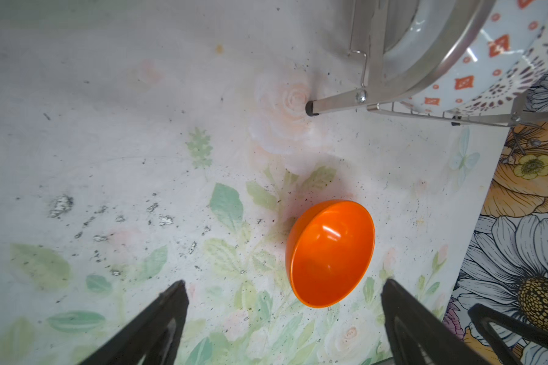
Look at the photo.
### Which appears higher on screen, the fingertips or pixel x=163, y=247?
Pixel x=163, y=247

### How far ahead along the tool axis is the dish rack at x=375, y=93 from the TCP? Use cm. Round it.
~9 centimeters

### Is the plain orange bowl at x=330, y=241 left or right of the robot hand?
Right

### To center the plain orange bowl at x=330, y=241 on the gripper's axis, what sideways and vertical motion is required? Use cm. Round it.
Right: 6 centimeters, then down: 10 centimeters

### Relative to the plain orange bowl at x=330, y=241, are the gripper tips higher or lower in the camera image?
Lower

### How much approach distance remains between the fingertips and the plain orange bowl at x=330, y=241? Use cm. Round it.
~14 centimeters

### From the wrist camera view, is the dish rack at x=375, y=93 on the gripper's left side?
No

